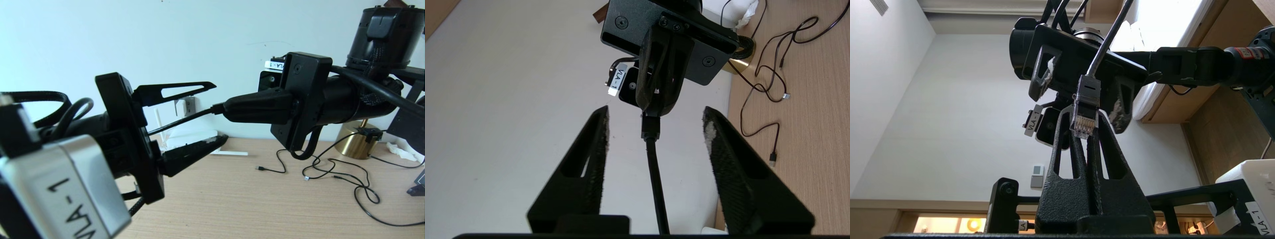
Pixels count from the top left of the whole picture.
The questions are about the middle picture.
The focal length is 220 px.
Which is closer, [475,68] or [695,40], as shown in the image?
[695,40]

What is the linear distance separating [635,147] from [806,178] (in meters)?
0.370

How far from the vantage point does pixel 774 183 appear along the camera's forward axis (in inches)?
3.15

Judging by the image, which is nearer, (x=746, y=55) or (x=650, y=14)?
(x=650, y=14)

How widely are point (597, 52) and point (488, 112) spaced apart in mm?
334

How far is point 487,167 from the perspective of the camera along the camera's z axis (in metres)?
0.491

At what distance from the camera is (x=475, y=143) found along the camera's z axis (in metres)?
0.502

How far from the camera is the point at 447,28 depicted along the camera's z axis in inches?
22.44

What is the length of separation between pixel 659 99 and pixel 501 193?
492mm

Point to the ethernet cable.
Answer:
[654,173]

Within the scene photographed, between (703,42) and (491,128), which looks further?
(491,128)

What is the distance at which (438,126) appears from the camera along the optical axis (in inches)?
19.59

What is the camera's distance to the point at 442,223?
0.443 metres

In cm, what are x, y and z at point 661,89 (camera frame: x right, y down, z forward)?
(1.6, -2.2, 14.3)

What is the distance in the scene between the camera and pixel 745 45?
25.87 inches

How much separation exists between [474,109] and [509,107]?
0.077 meters

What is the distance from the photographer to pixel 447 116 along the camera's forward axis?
50.8 cm

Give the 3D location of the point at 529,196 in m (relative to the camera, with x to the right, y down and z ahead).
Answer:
(-0.242, 0.165, 0.482)
